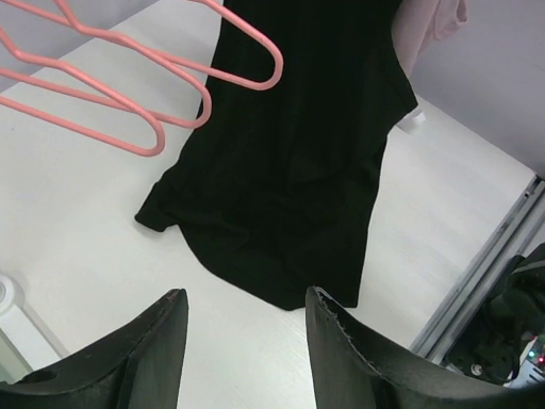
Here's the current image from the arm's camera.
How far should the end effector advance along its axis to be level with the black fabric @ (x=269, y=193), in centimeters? 34.8 cm.
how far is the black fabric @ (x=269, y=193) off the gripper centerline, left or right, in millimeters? 33 mm to the right.
